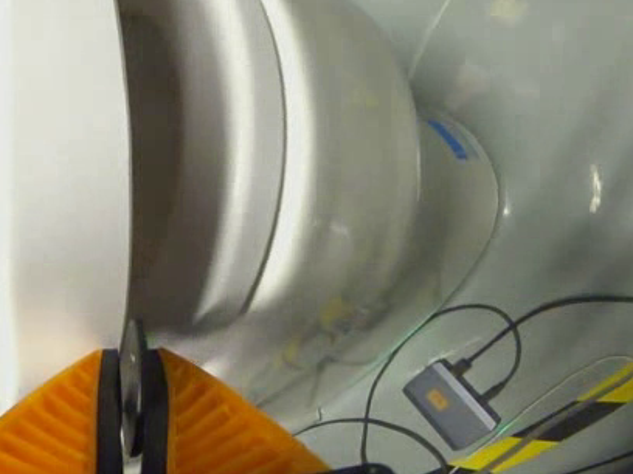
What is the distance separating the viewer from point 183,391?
0.402 ft

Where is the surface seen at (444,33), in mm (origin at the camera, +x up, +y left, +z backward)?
(256, -167, -544)

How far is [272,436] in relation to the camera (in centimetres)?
10.7

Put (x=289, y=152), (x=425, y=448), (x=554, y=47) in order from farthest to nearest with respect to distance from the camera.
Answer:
1. (x=425, y=448)
2. (x=554, y=47)
3. (x=289, y=152)

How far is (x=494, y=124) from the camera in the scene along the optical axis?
1.695 ft

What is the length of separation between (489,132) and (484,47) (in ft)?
0.346

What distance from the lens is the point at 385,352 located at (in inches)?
23.14

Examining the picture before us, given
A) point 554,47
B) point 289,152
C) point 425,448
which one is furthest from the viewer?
point 425,448

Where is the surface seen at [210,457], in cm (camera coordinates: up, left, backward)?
(-5.3, 1.7, -9.6)

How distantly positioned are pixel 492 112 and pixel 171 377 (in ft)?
1.605

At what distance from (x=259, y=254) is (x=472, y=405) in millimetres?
443

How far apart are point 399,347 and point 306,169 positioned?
46.9cm

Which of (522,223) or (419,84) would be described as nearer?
(522,223)

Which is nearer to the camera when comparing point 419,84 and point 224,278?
point 224,278

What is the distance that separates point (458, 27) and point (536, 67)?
0.116m

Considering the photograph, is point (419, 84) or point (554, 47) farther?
point (419, 84)

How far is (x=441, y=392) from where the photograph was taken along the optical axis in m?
0.526

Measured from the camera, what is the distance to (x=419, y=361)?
56.1 cm

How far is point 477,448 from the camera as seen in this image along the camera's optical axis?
0.493 m

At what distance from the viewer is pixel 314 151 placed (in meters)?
0.155

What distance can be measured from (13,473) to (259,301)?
0.101m

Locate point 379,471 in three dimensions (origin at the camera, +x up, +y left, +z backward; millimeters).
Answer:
(-51, -16, -87)

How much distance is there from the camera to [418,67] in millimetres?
580
